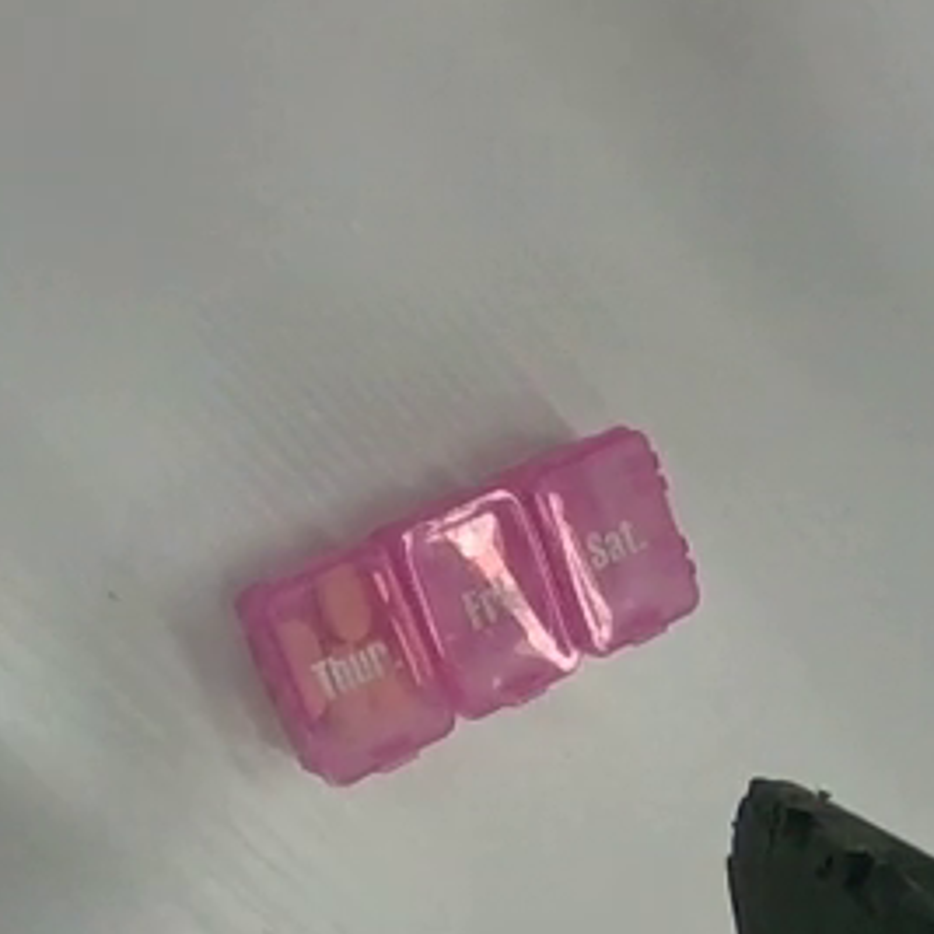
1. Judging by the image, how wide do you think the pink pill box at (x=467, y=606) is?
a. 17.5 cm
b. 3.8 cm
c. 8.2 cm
b. 3.8 cm
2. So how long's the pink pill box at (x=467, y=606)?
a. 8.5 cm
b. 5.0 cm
a. 8.5 cm
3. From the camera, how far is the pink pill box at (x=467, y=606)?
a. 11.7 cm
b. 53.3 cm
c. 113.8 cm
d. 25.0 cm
d. 25.0 cm
